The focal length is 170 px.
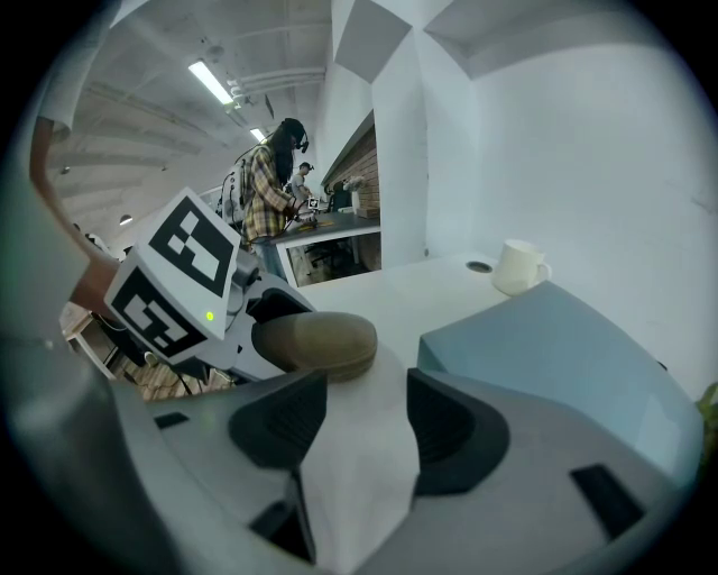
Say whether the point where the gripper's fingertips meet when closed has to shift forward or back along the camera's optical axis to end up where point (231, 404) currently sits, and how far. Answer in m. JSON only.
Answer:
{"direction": "back", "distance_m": 0.062}

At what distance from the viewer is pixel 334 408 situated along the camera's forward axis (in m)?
0.148

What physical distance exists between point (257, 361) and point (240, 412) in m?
0.085

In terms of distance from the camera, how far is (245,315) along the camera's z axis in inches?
4.93

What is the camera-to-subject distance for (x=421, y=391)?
77 millimetres

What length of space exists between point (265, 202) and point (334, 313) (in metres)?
1.073

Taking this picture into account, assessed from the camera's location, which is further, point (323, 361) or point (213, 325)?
point (323, 361)

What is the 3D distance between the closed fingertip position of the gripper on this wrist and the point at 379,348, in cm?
11.2

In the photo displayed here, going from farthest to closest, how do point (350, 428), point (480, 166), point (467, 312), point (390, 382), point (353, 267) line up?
point (353, 267)
point (480, 166)
point (467, 312)
point (390, 382)
point (350, 428)

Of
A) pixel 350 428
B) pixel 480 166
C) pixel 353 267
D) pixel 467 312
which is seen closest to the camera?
pixel 350 428

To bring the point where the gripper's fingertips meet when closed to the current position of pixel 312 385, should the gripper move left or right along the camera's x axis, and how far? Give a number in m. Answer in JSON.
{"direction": "left", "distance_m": 0.021}

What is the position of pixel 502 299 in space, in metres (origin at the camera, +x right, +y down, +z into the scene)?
(0.256, 0.025, 0.265)

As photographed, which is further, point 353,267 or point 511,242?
point 353,267

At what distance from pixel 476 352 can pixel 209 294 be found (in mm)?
192

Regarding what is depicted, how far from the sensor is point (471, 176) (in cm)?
42.6

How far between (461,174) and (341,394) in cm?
60.9

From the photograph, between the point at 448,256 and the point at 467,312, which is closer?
the point at 467,312

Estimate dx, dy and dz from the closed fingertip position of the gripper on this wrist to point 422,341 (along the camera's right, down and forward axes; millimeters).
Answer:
(60, -1, 41)

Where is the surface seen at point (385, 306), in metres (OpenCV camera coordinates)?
(0.035, 0.035, 0.287)

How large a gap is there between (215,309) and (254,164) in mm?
1159

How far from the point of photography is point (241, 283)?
0.118 m

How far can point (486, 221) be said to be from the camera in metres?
0.447

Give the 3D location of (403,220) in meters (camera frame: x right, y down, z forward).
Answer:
(0.146, -0.249, 0.613)

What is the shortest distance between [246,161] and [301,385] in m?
1.317

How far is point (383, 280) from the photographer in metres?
0.365

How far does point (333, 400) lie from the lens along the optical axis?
155 mm

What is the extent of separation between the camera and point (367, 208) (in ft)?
4.110
